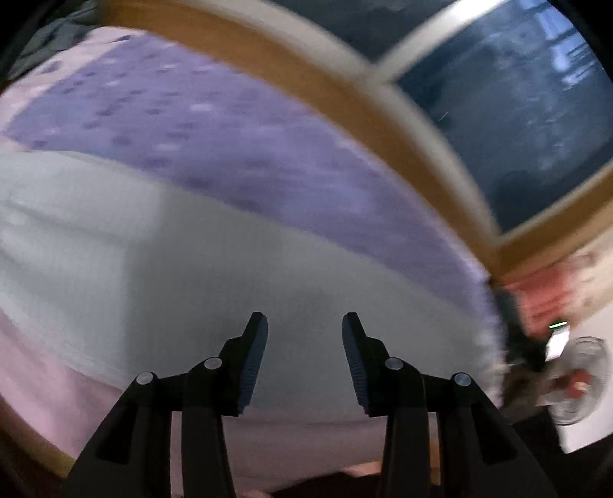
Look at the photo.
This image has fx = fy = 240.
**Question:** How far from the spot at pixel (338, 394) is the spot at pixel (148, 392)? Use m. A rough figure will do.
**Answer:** about 0.20 meters

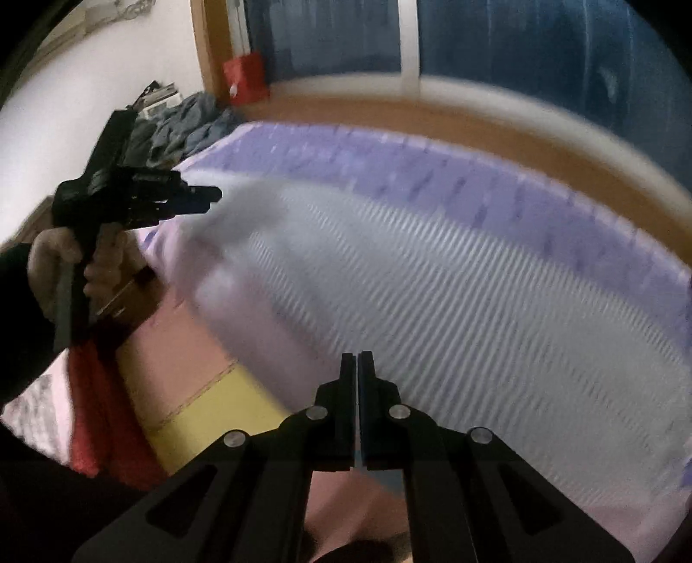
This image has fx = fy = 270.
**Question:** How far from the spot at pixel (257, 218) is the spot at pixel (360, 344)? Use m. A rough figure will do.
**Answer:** about 0.19 meters

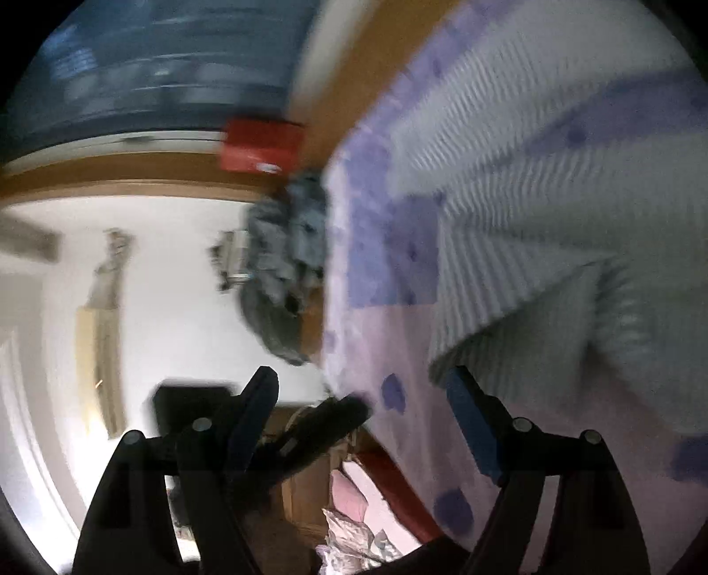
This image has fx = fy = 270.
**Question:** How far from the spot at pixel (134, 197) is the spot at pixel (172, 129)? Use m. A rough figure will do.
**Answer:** about 0.18 meters

